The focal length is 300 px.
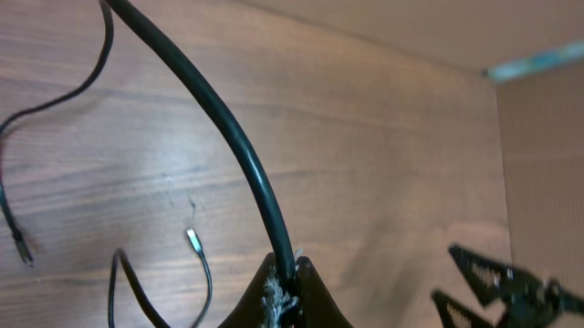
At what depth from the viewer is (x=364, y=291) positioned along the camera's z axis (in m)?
0.512

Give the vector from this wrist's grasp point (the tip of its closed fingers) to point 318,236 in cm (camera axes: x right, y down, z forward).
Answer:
(4.1, 8.2, 38.2)

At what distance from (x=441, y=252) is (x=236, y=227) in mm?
451

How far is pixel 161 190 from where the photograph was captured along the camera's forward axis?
0.372 meters

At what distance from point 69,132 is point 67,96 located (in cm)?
4.2

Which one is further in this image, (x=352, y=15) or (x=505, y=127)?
(x=505, y=127)

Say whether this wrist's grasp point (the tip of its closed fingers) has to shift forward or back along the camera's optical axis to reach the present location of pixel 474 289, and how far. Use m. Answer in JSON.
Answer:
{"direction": "forward", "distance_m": 0.223}

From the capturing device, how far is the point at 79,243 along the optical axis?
327 mm

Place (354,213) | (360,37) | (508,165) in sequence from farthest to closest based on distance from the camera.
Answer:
(508,165) → (360,37) → (354,213)

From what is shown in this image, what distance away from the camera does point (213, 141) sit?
0.411 m

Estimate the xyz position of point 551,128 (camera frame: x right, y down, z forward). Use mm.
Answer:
(606, -84, 688)

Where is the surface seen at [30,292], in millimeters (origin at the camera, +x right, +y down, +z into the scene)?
(-271, 132, 303)

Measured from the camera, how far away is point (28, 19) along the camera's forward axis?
1.064ft

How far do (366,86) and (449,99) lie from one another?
25.7 centimetres

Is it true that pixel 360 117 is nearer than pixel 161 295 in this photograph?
No

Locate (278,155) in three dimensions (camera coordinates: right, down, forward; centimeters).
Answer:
(-2.2, -1.4, 45.7)

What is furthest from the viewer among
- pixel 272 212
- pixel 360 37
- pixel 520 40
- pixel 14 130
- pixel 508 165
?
pixel 508 165

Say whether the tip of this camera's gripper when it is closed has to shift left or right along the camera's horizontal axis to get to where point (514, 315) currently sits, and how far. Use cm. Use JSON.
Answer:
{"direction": "right", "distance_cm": 23.2}

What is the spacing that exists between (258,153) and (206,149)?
0.076m

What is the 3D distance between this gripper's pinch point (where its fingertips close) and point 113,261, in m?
0.330

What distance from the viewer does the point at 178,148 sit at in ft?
1.270

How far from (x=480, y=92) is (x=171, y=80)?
741mm

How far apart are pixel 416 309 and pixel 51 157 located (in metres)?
0.632

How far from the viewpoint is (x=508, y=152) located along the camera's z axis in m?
0.761

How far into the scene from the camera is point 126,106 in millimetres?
362

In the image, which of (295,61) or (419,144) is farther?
(419,144)

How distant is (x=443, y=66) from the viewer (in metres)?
0.686
